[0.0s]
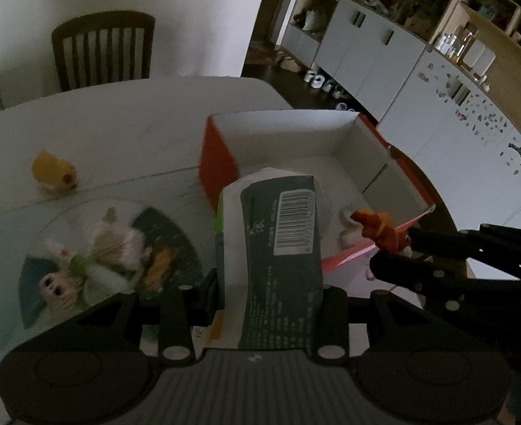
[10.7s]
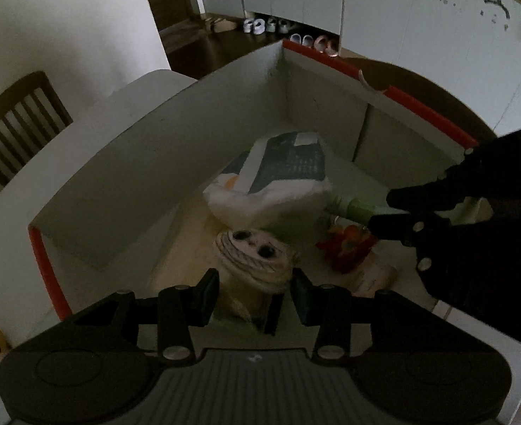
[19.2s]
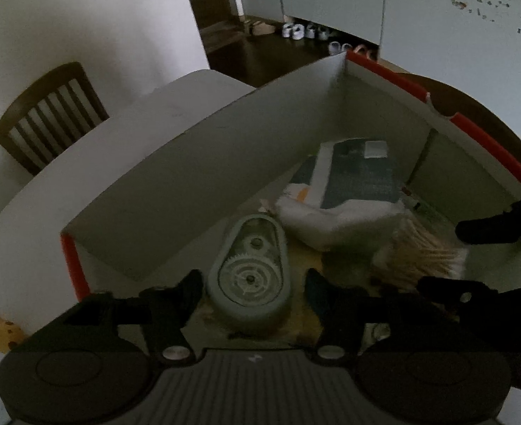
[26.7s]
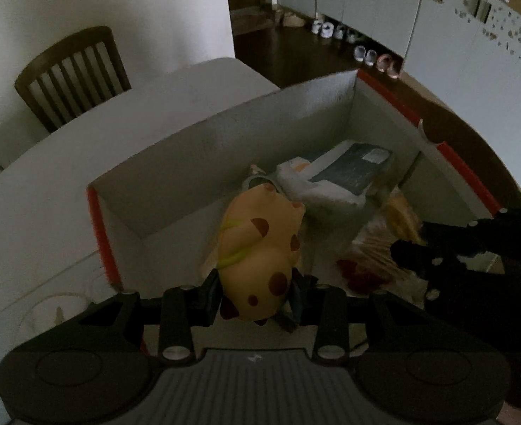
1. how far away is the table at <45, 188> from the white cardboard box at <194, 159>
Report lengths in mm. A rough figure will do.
About 314 mm.
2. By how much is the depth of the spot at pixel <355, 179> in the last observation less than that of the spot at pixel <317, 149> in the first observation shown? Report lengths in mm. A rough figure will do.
231 mm.
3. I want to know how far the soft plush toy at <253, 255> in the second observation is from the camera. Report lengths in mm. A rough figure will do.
About 139 mm.
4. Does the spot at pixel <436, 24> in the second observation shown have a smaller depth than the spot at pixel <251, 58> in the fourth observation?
Yes.
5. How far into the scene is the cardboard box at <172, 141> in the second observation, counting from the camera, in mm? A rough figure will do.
About 208 mm.
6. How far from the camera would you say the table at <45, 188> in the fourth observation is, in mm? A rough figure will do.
About 332 mm.
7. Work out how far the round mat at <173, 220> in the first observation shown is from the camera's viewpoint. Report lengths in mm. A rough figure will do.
About 331 mm.
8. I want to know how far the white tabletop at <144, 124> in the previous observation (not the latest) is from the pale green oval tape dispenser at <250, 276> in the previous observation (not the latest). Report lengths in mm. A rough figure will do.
About 317 mm.
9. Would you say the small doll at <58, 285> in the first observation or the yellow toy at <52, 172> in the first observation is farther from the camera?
The yellow toy.
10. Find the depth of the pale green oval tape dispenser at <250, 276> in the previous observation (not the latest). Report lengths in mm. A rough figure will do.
About 146 mm.
